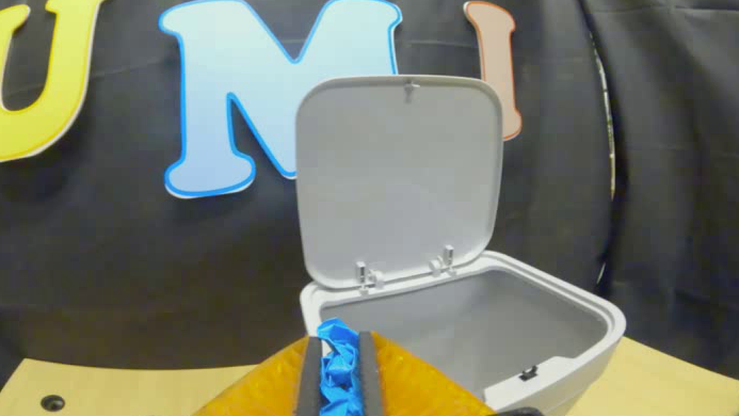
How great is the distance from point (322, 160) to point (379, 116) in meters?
0.06

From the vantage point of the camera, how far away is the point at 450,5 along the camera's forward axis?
550 millimetres

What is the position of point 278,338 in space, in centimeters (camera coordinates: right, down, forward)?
(-15.0, 26.0, 53.7)

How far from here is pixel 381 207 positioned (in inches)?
12.02

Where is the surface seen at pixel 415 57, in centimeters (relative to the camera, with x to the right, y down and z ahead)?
(8.6, -29.6, 53.8)

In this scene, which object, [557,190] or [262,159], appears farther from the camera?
[557,190]

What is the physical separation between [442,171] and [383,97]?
3.76 inches

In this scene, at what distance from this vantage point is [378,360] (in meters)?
0.11

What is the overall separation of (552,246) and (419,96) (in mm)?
607

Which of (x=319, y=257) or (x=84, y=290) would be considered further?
(x=84, y=290)

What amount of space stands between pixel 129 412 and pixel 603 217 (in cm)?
107.9

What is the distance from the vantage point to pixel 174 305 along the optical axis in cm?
45.3

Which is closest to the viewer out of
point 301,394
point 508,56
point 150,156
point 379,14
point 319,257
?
point 301,394

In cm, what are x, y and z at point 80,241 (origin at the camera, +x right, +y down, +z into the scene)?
(-42.7, 6.8, 37.3)

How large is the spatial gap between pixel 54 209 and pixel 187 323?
29.6 centimetres

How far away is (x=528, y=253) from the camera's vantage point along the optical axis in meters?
0.69

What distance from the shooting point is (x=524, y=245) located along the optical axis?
0.68 m

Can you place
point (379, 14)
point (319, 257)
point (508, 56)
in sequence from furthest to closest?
point (508, 56) → point (379, 14) → point (319, 257)

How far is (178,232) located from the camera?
0.44m

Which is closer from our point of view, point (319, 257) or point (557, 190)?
point (319, 257)

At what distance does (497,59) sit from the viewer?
58.7cm

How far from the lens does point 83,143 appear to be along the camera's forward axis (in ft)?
1.18

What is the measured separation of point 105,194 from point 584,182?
0.94m
